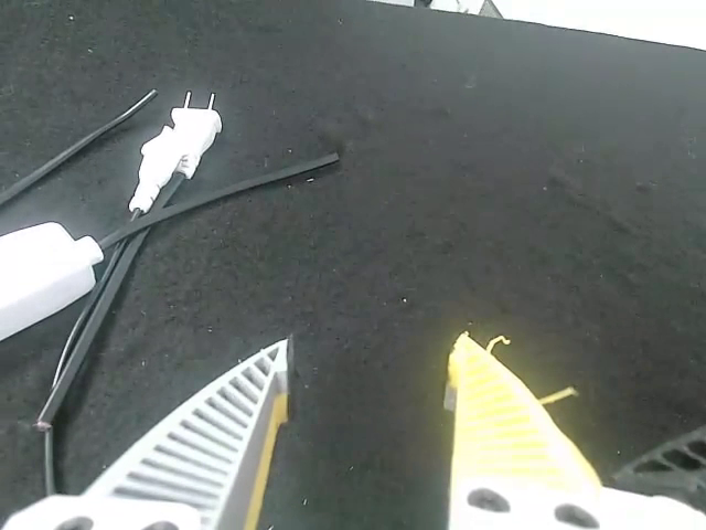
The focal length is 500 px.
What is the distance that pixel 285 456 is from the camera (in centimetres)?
17.9

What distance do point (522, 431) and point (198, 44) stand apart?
303 mm

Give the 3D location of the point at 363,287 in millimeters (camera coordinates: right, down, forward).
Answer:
(10, 13, 229)

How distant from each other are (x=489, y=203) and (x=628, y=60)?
0.811ft

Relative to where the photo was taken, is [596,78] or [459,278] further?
[596,78]

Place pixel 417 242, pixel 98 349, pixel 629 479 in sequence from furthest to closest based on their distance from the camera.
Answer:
pixel 417 242
pixel 98 349
pixel 629 479

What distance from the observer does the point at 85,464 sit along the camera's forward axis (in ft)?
0.543

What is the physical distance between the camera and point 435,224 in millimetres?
262

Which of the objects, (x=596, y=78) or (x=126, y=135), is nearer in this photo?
(x=126, y=135)

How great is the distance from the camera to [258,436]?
3.79 inches

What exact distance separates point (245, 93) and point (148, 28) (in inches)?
3.23

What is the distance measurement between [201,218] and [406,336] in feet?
0.356

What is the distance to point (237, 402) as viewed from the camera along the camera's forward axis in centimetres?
9.9

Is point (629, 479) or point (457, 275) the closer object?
point (629, 479)

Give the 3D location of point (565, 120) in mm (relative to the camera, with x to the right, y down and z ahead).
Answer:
(154, -94, 345)

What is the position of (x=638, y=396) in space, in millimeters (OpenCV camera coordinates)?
(133, 61, 225)

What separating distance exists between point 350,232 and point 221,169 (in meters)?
0.073

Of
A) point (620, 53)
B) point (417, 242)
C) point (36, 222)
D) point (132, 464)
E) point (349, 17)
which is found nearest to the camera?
point (132, 464)

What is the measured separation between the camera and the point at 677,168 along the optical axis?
1.118 feet

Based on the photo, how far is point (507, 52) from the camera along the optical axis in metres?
0.385

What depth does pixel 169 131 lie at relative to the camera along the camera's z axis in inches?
9.87

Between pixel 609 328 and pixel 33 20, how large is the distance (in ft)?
1.192

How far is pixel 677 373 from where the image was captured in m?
0.238
